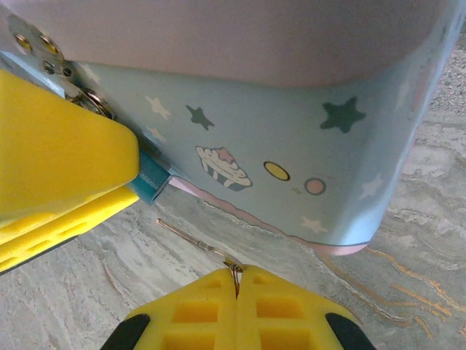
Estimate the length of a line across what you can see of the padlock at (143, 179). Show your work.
Physical span ≈ 1.1 cm
Opposite edges: (135, 191), (157, 163)
Span in pixels = √((157 - 135)² + (191 - 163)²) = 36 px
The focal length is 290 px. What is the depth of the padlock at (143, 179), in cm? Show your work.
Distance = focal length × physical span / span in pixels = 290 × 1.1 / 36 = 8.9 cm
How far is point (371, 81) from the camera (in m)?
0.043
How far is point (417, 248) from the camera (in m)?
0.123
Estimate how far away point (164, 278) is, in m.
0.166
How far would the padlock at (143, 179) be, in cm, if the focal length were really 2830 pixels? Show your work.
Distance = focal length × physical span / span in pixels = 2830 × 1.1 / 36 = 86.5 cm
